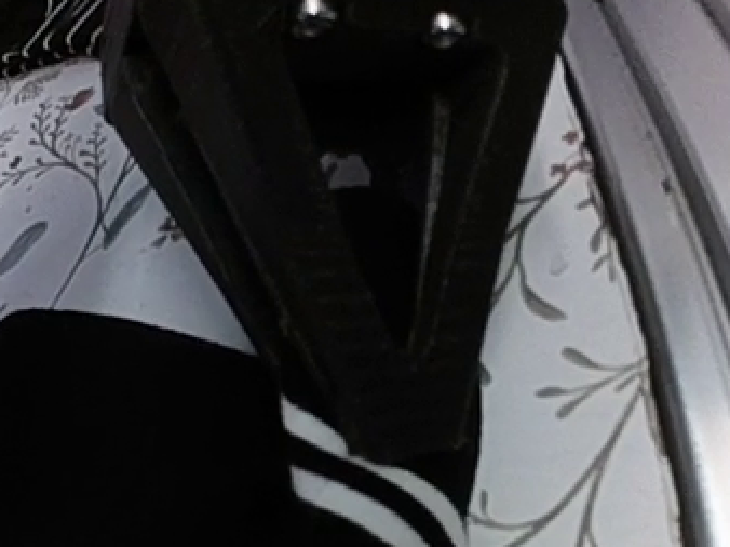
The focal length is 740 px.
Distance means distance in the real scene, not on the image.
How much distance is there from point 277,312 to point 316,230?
0.019 meters

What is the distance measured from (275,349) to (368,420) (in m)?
0.019

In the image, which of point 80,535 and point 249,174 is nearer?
point 249,174

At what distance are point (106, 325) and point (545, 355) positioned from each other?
0.316ft

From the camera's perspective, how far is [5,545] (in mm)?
125

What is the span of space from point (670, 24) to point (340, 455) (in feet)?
0.475

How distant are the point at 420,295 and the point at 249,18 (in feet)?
0.154

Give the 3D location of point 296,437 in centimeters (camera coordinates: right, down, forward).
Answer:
(-1.0, 2.4, 10.4)

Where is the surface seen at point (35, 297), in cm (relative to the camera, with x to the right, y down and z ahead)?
(-8.7, 0.5, 18.1)

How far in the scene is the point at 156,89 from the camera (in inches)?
4.84

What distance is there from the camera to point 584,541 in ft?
0.339

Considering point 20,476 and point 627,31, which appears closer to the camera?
point 20,476

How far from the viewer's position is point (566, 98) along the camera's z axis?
169 mm

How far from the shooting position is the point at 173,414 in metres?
0.137

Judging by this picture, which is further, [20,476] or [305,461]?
[20,476]

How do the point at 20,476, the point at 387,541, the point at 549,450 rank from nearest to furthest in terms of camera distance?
the point at 387,541
the point at 549,450
the point at 20,476

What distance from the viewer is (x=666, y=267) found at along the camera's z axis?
13.0 centimetres

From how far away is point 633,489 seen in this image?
10.6 cm

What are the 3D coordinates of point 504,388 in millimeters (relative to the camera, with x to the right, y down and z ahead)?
(24, 20, 125)

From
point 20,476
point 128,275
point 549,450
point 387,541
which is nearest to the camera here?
point 387,541

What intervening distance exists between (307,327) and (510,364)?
44mm

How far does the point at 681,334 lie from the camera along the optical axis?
0.396 ft

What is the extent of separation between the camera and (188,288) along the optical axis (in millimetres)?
164
